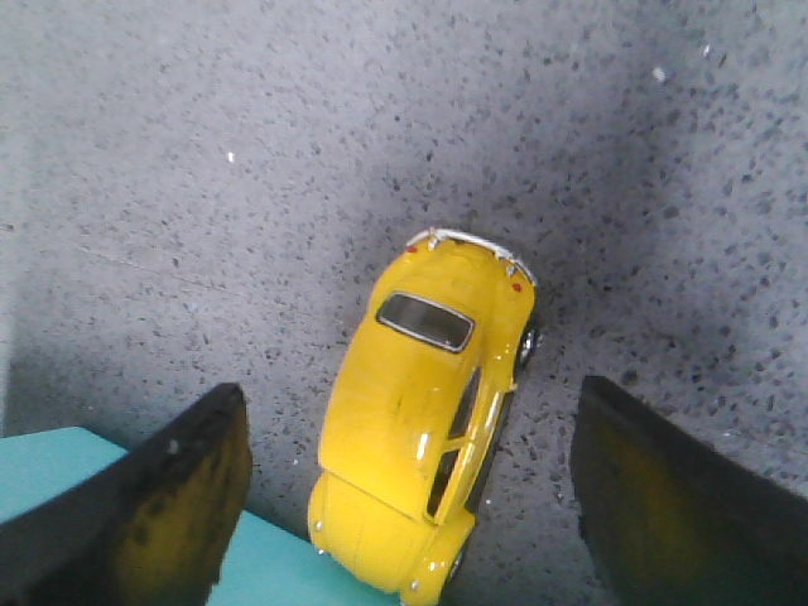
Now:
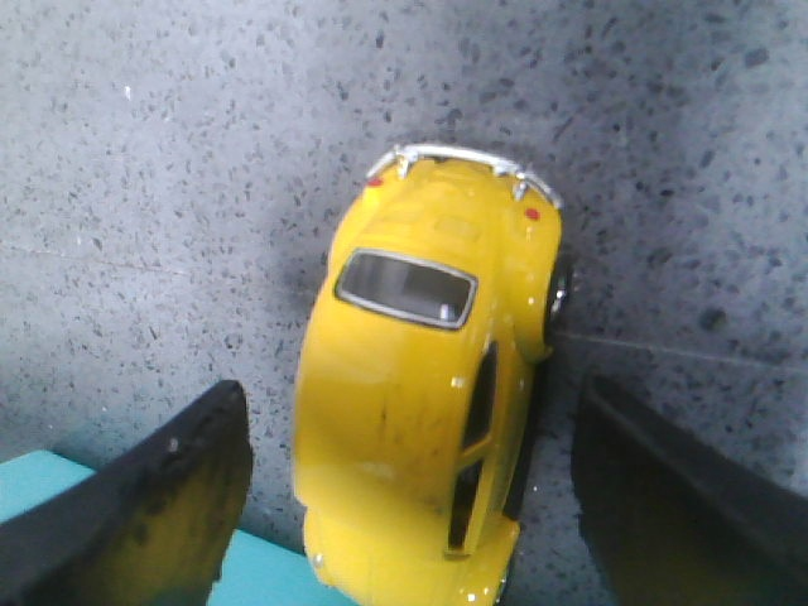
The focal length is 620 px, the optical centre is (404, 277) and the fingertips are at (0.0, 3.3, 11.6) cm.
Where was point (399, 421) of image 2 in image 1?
[409, 409]
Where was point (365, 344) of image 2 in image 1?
[393, 353]
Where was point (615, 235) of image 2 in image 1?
[570, 312]
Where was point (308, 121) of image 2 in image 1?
[367, 200]
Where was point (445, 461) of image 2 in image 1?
[435, 441]
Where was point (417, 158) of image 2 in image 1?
[444, 238]
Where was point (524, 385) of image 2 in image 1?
[494, 407]
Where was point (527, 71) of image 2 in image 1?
[525, 194]
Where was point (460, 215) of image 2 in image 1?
[468, 279]
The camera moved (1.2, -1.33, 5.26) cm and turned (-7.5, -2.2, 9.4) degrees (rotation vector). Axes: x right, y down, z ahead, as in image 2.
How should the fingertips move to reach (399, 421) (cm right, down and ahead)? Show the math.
Same point in image 1: (409, 409)
Lens distortion: small
Without the rotation = (409, 409) rotated by (7.5, 2.2, -9.4) degrees = (447, 322)
Parallax in y = 322 - 421 = -99 px
Pixels from centre = 322 - 277 = 45 px
Depth = (focal length * move down - pixels from centre * move ahead) / parallax = (620 * (-1.33) - 45 * 5.26) / (-99) = (-824.6 - 236.7) / (-99) = -1061.3 / (-99) = 10.7 cm
Right of the camera = (x - centre x) * depth / focal length = (399 - 404) * 10.7 / 620 = -0.1 cm
Down from the camera = (y - centre y) * depth / focal length = (421 - 277) * 10.7 / 620 = 2.5 cm
From the fingertips = (right, down, depth) - fingertips = (-0.1, 2.5, 10.7) - (0.0, 3.3, 11.6) = (-0.1, -0.8, -0.9) cm
Between the fingers? maybe
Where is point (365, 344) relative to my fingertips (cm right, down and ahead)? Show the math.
Same point in image 1: (393, 353)
Lens distortion: small
Without the rotation = (393, 353) rotated by (7.5, 2.2, -9.4) degrees = (423, 271)
Parallax in y = 271 - 344 = -73 px
Pixels from centre = 271 - 277 = -6 px
Depth = (focal length * move down - pixels from centre * move ahead) / parallax = (620 * (-1.33) - (-6) * 5.26) / (-73) = (-824.6 - (-31.56)) / (-73) = -793.04 / (-73) = 10.9 cm
Right of the camera = (x - centre x) * depth / focal length = (365 - 404) * 10.9 / 620 = -0.7 cm
Down from the camera = (y - centre y) * depth / focal length = (344 - 277) * 10.9 / 620 = 1.2 cm
From the fingertips = (right, down, depth) - fingertips = (-0.7, 1.2, 10.9) - (0.0, 3.3, 11.6) = (-0.7, -2.1, -0.7) cm
Between the fingers? no
